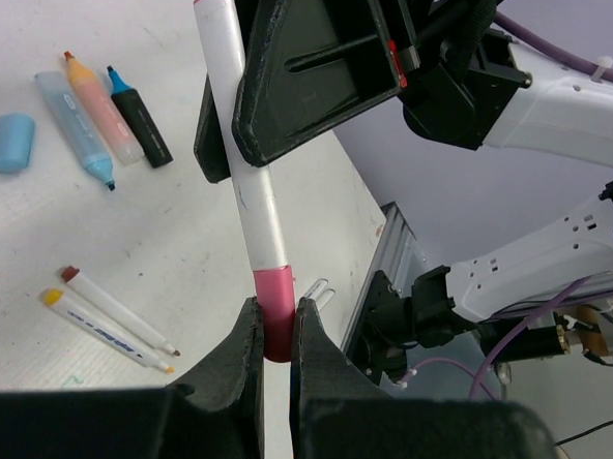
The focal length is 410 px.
Measured from the camera, the point at (574, 108) is 26.7 cm away.
Between the point at (282, 350) and the point at (379, 33), the lens is nearest to the point at (282, 350).
Between the point at (413, 366) and the point at (220, 291), the lens is nearest to the point at (220, 291).
Between the point at (419, 255) and the point at (24, 380), the greater distance from the camera belongs to the point at (419, 255).
